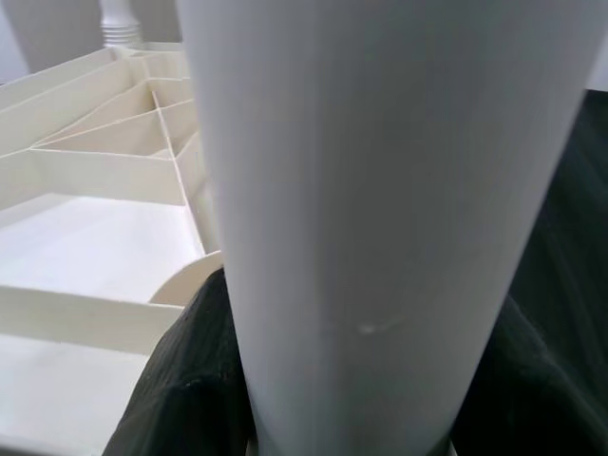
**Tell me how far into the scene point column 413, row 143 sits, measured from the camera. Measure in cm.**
Roughly 4.7 cm.

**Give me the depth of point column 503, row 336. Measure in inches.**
Roughly 2.3 in.

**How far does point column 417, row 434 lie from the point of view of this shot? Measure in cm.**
Roughly 5.8 cm.

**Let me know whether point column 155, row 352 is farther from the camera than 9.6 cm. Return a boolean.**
False

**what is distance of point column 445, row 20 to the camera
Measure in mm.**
Roughly 40 mm.

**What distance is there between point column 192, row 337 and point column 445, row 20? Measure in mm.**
Roughly 55 mm.

